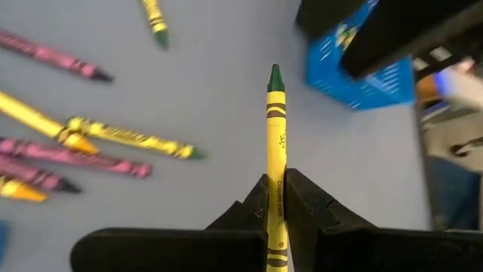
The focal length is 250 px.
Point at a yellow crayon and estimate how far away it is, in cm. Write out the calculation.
Position in the image: (87, 127)
Endpoints: (69, 122), (203, 156)
Size in pixels = sqrt((203 - 69)**2 + (156 - 122)**2) = 138 px
Actual size ~ 9.0 cm
Depth = focal length * actual size / size in pixels = 250 * 9.0 / 138 = 16.3 cm
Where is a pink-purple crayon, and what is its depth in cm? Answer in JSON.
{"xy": [13, 42], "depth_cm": 15.0}
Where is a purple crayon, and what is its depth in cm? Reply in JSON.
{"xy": [42, 178], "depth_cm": 13.7}
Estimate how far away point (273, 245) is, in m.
0.091
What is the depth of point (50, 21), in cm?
16.7
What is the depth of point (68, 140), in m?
0.147
